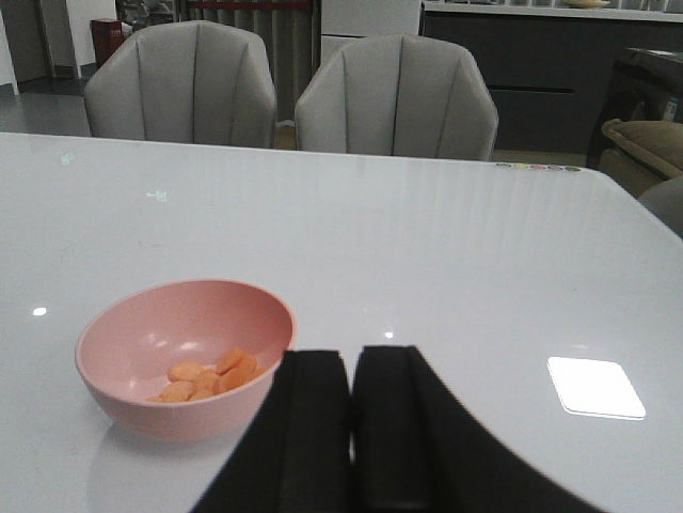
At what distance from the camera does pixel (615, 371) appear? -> About 41.0 cm
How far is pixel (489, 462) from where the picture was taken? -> About 7.5 cm
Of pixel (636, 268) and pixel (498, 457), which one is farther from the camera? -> Pixel (636, 268)
